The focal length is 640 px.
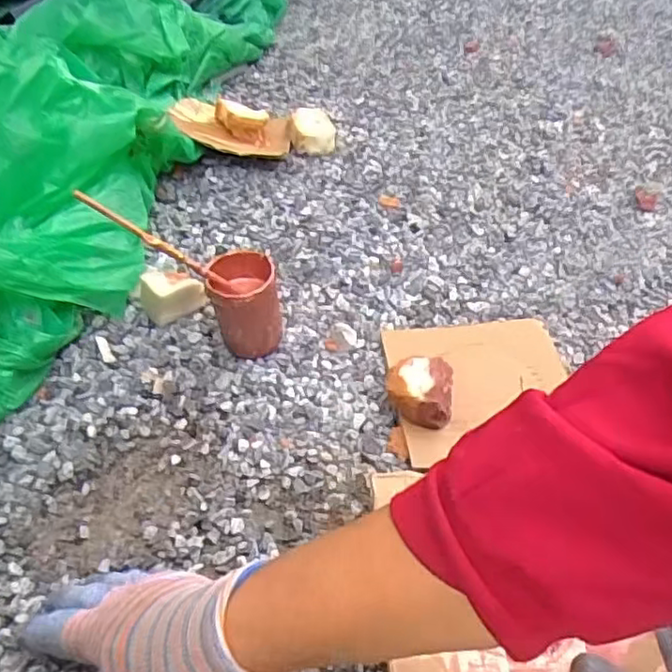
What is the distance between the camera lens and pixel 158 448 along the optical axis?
1.682 feet

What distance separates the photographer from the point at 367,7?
104.1cm

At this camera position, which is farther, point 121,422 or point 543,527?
point 121,422

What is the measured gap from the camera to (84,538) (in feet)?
1.532

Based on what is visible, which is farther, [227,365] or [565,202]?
[565,202]

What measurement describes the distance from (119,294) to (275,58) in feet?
1.646

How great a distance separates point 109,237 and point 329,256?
0.682ft

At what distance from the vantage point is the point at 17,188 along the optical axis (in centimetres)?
54.1

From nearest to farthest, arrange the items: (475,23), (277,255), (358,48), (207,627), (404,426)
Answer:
(207,627), (404,426), (277,255), (358,48), (475,23)

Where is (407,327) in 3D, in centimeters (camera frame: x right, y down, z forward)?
(6.6, -0.8, 59.2)

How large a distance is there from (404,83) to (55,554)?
729 mm

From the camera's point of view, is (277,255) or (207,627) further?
(277,255)

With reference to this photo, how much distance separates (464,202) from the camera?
2.366 feet

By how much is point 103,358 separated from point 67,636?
247 millimetres

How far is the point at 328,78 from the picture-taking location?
2.914 ft

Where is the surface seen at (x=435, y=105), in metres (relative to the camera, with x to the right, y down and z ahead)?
(0.137, -0.316, 0.867)

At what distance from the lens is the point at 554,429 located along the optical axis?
0.761 feet

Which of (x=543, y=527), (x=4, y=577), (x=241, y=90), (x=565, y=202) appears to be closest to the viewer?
(x=543, y=527)

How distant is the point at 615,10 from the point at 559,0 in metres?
0.103

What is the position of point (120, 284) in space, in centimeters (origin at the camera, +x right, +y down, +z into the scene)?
(-18.3, -4.4, 55.5)

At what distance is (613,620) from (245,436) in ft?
1.072

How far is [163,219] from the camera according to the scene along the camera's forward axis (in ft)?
2.175

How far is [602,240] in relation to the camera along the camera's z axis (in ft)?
2.282
